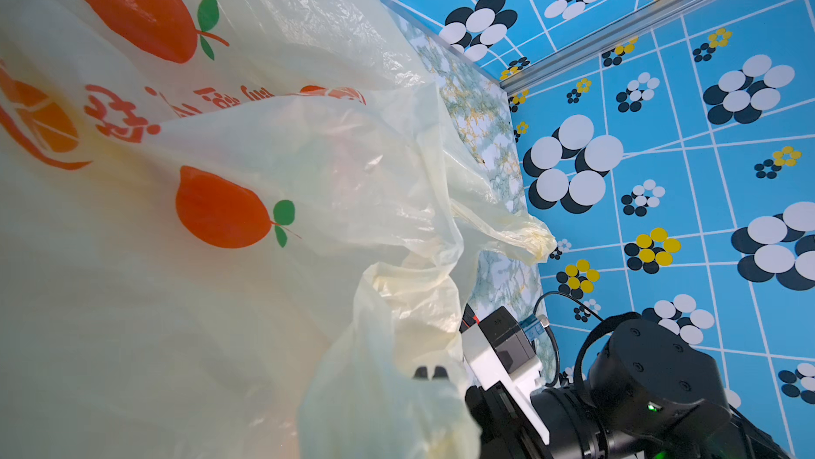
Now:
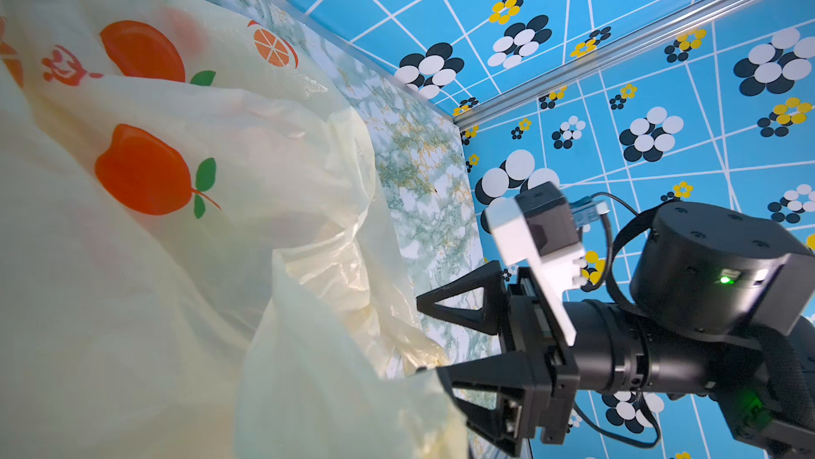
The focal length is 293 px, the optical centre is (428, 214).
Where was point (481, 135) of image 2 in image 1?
[531, 101]
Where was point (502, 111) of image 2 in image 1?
[557, 72]
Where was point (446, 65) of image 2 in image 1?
[497, 20]
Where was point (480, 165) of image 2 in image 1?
[529, 134]
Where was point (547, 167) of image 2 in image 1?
[609, 135]
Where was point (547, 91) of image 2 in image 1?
[612, 45]
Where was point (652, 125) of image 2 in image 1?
[749, 79]
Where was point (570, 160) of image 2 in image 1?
[637, 125]
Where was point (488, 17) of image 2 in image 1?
out of view
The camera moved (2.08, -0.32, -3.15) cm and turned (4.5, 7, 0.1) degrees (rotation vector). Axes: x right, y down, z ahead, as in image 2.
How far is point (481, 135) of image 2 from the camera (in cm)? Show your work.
Same point in image 1: (531, 101)
Lens distortion: small, but non-square pixels can throw off triangulation
Estimated depth ≈ 83.5 cm
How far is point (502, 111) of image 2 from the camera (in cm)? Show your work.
Same point in image 1: (557, 72)
Lens distortion: small, but non-square pixels can throw off triangulation
Estimated depth ≈ 79.7 cm
